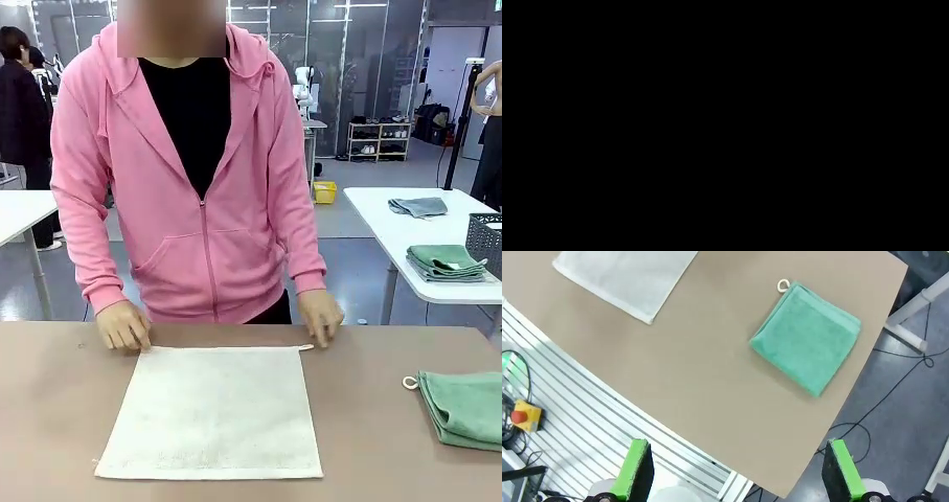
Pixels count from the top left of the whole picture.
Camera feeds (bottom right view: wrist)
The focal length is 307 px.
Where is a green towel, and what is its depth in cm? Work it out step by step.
Pixel: (807, 339)
Edge pixels: (771, 311), (842, 362)
Size in pixels = sqrt((842 - 771)**2 + (362 - 311)**2) = 87 px
True size ~ 17.3 cm
Distance = focal length * true size / size in pixels = 307 * 17.3 / 87 = 61.0 cm
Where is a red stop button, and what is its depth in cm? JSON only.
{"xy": [521, 415], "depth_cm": 68.0}
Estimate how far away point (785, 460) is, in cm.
58.4
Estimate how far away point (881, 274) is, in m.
0.637
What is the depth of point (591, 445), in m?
0.745
